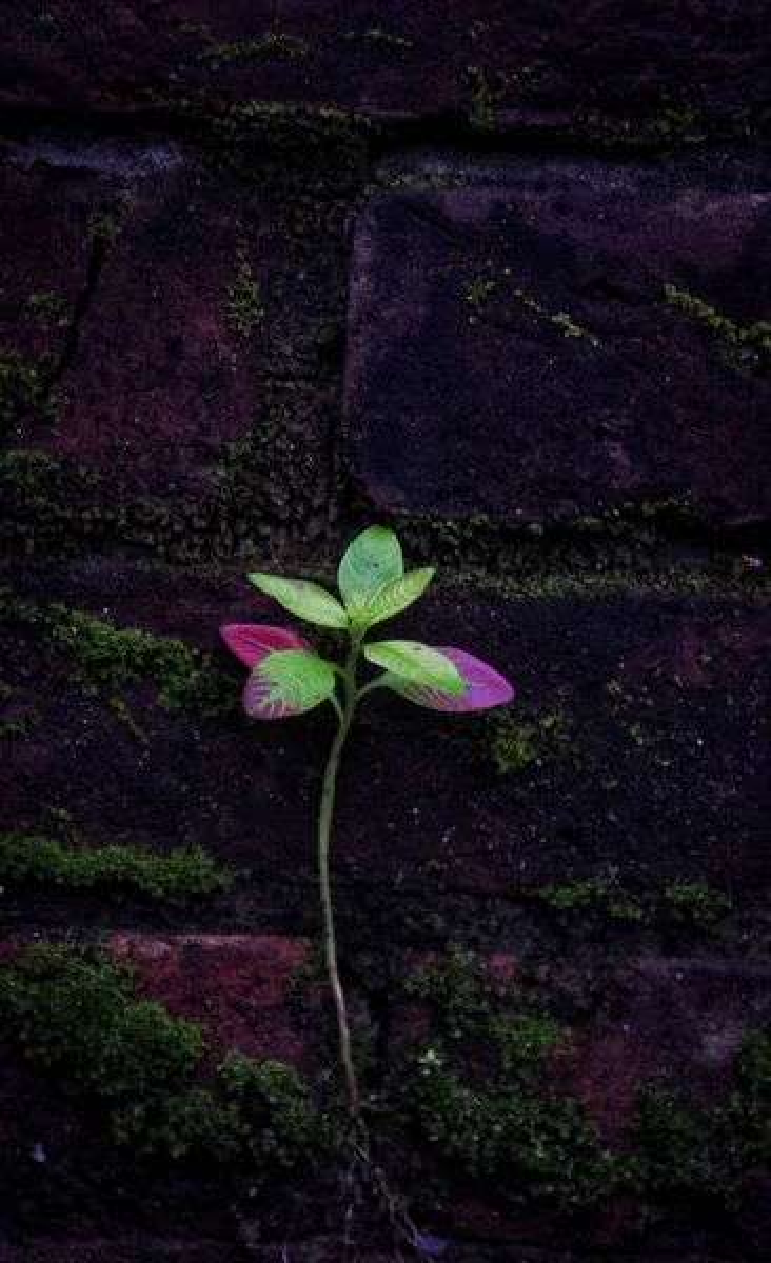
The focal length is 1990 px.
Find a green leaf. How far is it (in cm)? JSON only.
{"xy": [416, 664], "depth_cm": 36.8}
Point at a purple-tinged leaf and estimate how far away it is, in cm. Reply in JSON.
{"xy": [472, 680], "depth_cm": 38.0}
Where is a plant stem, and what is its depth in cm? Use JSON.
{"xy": [327, 885], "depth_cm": 38.2}
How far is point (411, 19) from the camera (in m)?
0.389
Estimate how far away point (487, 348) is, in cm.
39.0
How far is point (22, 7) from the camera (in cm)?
39.0
